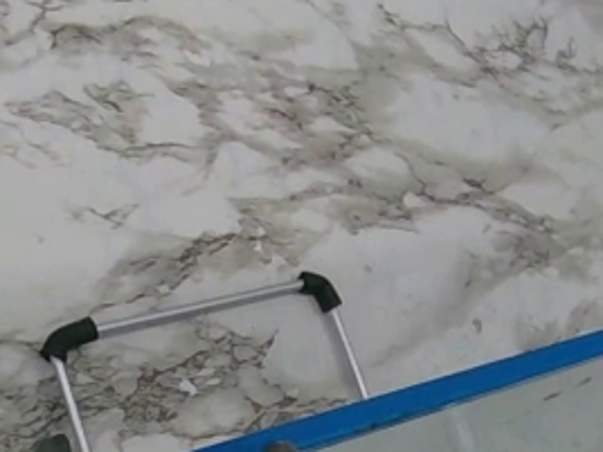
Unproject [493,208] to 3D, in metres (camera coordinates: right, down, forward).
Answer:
(0.113, -0.009, 0.548)

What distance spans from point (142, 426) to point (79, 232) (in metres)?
0.09

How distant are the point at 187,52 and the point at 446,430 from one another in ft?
1.05

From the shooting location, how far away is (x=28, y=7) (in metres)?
0.43

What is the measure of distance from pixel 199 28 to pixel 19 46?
4.06 inches

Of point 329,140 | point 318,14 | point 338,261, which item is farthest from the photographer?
point 318,14

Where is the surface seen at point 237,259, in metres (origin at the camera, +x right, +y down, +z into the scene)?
(-0.032, 0.017, 0.433)

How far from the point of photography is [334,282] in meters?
0.46

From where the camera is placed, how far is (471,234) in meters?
0.53

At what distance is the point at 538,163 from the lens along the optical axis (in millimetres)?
587

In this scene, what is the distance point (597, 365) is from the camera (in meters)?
0.22

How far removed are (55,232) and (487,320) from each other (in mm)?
249

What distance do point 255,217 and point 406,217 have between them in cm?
9.8

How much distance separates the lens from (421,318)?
0.48m

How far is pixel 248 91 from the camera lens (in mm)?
483

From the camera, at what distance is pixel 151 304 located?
0.40 m

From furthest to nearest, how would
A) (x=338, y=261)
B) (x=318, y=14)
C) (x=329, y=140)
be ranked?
(x=318, y=14) → (x=329, y=140) → (x=338, y=261)

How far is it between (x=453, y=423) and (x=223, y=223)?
0.26 meters

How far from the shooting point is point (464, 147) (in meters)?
0.56

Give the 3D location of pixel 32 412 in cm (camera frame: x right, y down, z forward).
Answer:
(-11.0, 7.6, 34.7)

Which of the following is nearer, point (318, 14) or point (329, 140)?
point (329, 140)

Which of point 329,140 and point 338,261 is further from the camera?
point 329,140
